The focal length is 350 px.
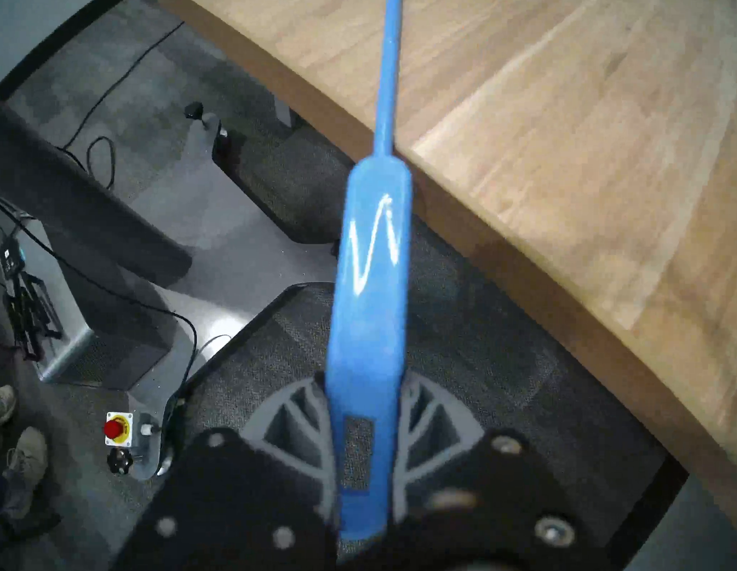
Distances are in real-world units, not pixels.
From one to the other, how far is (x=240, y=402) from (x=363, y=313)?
0.841 meters

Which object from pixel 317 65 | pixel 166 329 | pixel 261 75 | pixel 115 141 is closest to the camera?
pixel 317 65

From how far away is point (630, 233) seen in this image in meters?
0.106

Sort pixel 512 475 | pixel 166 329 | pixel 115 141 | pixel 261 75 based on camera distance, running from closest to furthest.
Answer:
pixel 512 475
pixel 261 75
pixel 166 329
pixel 115 141

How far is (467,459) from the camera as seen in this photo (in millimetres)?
73

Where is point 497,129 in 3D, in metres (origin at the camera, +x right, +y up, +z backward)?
(0.047, 0.057, -0.121)

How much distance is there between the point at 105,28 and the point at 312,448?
2365 mm

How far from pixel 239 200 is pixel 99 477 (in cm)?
85.2

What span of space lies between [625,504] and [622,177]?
0.963 meters

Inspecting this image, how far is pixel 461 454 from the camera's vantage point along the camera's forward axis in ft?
0.245

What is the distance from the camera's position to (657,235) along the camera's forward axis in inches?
4.14

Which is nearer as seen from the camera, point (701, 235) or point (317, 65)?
point (701, 235)

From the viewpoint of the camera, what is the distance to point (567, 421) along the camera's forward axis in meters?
0.776

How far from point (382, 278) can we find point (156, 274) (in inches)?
33.31

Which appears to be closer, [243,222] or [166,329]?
[166,329]

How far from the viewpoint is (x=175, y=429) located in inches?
32.36

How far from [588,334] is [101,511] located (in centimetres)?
118.8

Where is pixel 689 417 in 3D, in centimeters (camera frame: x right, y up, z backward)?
(9.8, -4.1, -9.0)

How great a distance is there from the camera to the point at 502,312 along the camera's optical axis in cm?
86.3

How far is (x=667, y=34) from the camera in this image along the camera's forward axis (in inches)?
5.33

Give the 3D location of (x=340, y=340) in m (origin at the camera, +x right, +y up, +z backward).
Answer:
(-0.008, -0.017, -0.108)

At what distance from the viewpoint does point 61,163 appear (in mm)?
469

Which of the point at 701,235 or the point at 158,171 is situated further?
the point at 158,171
